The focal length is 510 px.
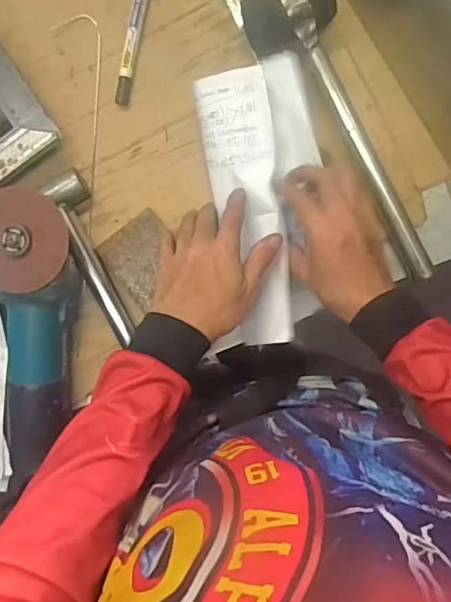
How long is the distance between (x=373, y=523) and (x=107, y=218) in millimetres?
422

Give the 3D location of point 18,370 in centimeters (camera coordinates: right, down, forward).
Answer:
(-20.7, 7.0, 51.0)

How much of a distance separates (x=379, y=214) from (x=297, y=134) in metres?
0.120

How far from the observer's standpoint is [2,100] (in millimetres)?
525

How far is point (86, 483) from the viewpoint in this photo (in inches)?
13.36

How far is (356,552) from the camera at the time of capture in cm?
22.0

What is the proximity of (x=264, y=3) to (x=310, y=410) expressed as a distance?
15.40 inches

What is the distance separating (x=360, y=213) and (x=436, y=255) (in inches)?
3.68

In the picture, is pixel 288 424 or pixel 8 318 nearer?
pixel 288 424

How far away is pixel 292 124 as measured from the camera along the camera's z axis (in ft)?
1.680

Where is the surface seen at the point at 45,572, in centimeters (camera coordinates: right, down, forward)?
(-10.8, 16.2, 30.8)

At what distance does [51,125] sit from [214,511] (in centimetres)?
41.7

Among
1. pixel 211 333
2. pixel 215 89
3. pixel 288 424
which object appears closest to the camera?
pixel 288 424

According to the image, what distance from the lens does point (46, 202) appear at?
18.26 inches

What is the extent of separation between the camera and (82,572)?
32.0 cm

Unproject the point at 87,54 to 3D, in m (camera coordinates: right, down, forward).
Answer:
(-0.151, -0.269, 0.548)

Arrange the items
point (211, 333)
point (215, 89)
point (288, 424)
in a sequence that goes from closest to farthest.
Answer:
point (288, 424) → point (211, 333) → point (215, 89)

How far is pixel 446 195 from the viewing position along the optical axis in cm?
55.3

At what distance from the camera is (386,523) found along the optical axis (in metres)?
0.237

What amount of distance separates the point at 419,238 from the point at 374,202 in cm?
6.5

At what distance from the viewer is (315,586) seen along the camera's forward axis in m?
0.205

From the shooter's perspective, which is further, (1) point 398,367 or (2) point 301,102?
(2) point 301,102

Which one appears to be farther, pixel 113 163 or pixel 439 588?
pixel 113 163
